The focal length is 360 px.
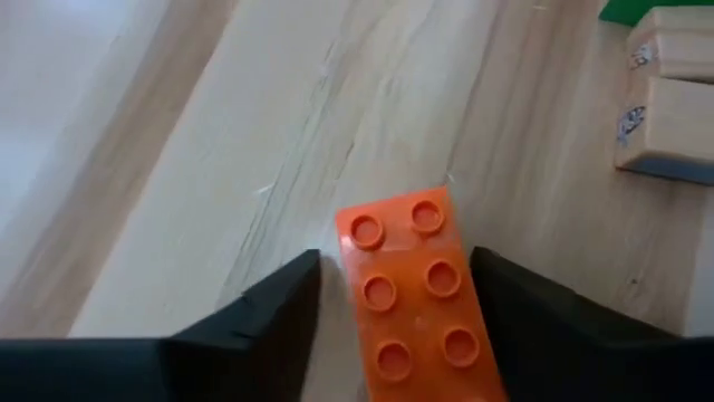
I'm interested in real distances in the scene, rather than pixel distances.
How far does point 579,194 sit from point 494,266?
40 millimetres

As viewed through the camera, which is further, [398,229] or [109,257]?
[109,257]

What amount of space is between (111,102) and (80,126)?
0.046 feet

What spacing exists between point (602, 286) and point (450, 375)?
0.180 ft

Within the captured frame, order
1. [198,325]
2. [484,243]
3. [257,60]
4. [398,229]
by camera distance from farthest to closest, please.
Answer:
[257,60] > [484,243] > [398,229] > [198,325]

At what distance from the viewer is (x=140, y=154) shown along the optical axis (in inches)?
5.00

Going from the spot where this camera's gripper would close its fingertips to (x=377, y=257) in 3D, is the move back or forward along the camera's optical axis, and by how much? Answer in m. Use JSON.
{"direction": "back", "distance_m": 0.024}

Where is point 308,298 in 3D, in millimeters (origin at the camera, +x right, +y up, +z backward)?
(-13, -23, -89)

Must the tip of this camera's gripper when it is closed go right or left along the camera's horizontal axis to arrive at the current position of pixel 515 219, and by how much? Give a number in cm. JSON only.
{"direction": "right", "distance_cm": 3.6}

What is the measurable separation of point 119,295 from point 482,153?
0.409 ft

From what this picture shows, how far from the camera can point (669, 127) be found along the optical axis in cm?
9.8

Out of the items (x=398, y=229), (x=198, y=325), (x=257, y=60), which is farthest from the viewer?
(x=257, y=60)

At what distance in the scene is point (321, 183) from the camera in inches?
4.60

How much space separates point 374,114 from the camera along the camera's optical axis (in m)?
0.121

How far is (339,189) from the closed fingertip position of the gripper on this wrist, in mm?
30

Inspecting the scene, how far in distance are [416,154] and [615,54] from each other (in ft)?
0.240

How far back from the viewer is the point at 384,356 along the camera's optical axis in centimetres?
8.0

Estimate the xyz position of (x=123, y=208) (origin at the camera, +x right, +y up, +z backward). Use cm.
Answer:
(-8.1, -0.1, -12.3)

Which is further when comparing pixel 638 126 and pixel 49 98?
pixel 49 98

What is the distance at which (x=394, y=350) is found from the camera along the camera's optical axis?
8.0 centimetres

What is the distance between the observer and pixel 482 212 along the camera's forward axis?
0.358 ft

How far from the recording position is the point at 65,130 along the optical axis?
13.3 cm

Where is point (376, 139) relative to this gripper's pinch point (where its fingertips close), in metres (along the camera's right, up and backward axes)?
(-0.005, 0.040, -0.009)

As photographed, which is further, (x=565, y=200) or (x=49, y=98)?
(x=49, y=98)

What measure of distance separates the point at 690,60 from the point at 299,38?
0.121m

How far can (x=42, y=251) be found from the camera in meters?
0.122

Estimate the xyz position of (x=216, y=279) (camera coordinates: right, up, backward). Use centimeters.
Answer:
(-4.5, -2.4, -11.3)
